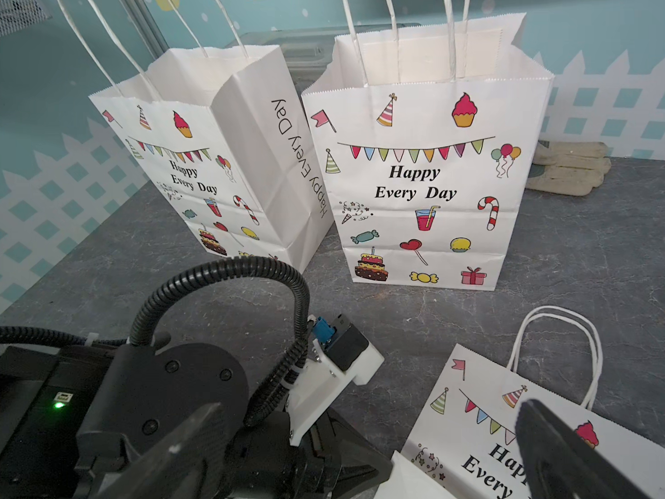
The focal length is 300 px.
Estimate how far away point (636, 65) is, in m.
0.477
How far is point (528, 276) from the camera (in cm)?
43.4
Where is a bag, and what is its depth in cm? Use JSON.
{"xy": [209, 120], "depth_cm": 31.0}
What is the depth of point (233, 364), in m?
0.179
